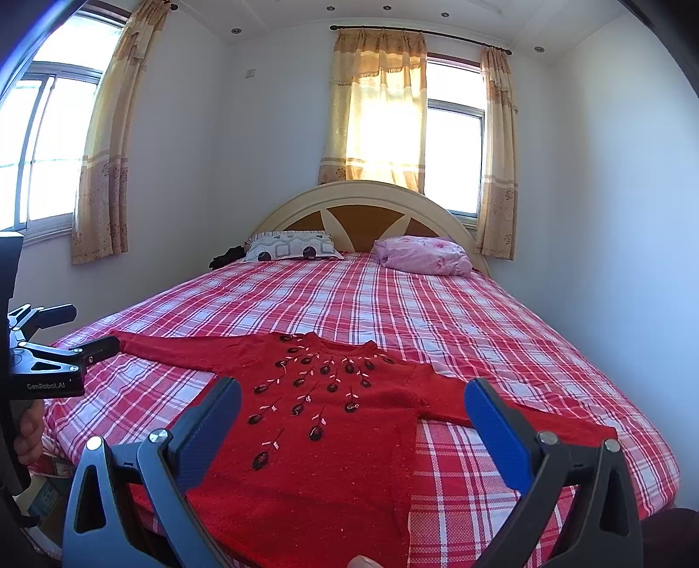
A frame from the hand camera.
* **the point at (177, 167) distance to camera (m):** 1.57
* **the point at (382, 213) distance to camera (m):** 1.79
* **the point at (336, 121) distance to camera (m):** 1.65
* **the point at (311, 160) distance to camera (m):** 1.81
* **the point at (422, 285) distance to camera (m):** 1.23
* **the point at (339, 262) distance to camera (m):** 1.58
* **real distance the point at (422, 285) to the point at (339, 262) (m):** 0.56
